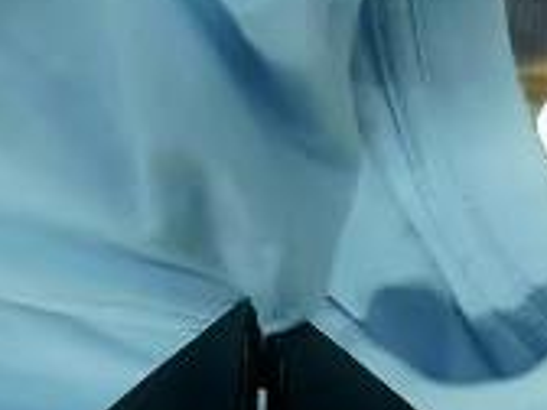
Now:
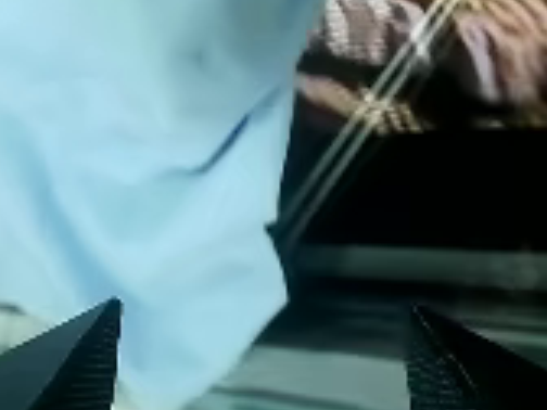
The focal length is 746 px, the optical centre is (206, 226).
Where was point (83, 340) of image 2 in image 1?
on the gripper
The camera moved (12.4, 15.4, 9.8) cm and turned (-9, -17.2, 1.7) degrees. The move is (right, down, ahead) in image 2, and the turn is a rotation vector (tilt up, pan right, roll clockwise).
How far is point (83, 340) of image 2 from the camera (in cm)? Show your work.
In image 1: it moves with the camera, so can't triangulate
Estimated depth ≈ 15.3 cm
